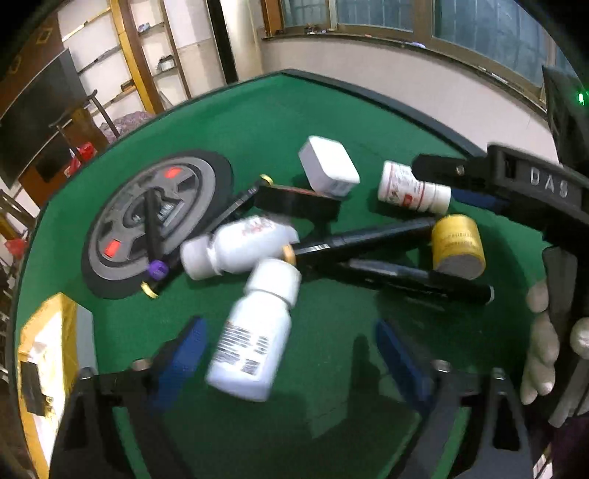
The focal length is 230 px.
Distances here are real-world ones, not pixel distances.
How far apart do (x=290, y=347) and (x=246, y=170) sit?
19.0 centimetres

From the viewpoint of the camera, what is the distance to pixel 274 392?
0.119 metres

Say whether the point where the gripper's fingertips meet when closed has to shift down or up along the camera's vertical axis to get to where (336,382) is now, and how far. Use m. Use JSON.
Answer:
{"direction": "down", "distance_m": 0.043}

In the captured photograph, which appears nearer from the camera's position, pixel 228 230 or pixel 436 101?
pixel 228 230

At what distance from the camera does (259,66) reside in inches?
52.95

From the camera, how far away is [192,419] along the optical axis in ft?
0.359

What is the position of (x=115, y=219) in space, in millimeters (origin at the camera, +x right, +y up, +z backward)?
(-228, 44, -228)

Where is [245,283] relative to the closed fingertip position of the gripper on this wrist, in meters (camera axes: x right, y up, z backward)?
(-0.033, 0.013, -0.032)

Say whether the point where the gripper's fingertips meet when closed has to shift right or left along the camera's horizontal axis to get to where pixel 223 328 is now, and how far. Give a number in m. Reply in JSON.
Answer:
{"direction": "left", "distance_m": 0.046}

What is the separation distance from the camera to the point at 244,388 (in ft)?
0.297

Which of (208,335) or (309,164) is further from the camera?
(309,164)

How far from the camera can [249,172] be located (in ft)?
0.773

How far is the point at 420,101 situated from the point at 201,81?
1.801 meters

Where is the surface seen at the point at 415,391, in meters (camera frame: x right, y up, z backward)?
(0.043, -0.048, -0.059)

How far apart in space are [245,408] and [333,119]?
360 mm

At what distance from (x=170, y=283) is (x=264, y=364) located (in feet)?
0.376

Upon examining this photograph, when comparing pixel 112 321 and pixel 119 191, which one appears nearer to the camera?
pixel 112 321

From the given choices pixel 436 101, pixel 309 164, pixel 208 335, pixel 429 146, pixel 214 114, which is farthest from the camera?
pixel 436 101

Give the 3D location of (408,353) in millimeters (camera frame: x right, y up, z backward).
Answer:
(45, -38, -73)

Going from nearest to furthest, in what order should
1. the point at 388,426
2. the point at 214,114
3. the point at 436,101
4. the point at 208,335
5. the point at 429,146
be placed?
the point at 388,426
the point at 208,335
the point at 429,146
the point at 214,114
the point at 436,101

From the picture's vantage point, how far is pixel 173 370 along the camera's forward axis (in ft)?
0.233

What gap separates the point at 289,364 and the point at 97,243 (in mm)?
273

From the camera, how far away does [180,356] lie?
0.259 ft

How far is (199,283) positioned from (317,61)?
1.574 metres

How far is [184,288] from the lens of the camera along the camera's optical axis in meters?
0.165

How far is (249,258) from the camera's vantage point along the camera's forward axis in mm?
146

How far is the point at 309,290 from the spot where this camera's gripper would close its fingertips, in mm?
29
